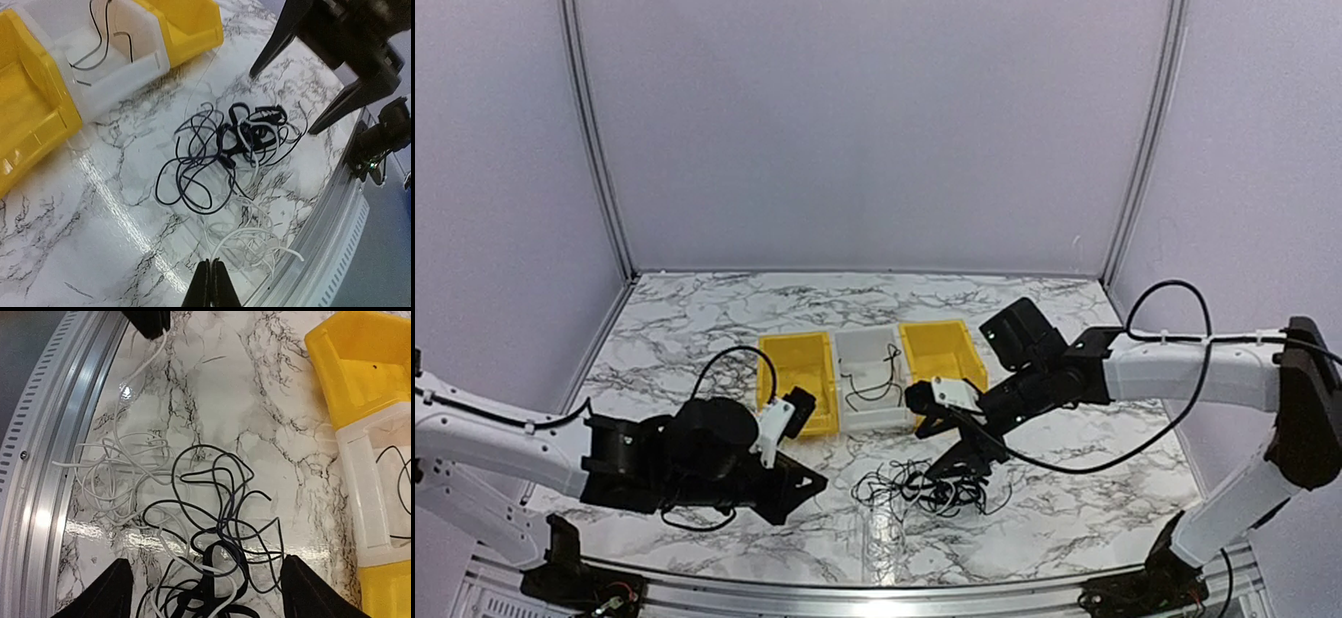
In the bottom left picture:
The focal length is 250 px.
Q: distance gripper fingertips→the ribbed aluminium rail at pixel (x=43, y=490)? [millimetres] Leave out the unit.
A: 209
